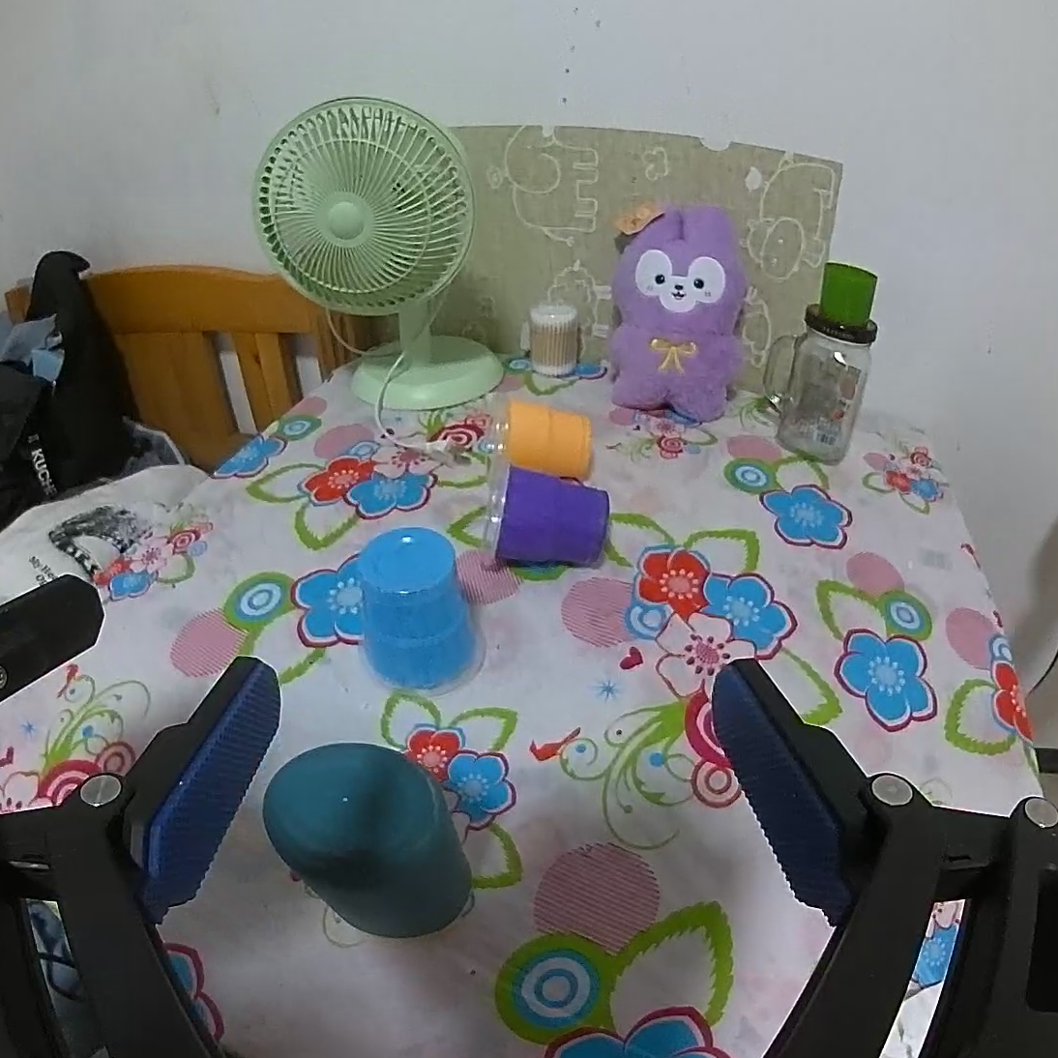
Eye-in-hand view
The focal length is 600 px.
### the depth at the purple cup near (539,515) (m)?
Approximately 0.380 m.

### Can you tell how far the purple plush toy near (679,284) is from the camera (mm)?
It's roughly 536 mm from the lens.

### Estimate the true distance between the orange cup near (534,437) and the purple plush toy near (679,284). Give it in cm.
Around 23.3 cm, point to point.

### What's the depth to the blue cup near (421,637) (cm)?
Close to 31.0 cm.

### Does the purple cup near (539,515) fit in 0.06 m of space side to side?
no

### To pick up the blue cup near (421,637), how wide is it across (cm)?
Probably around 5.7 cm.

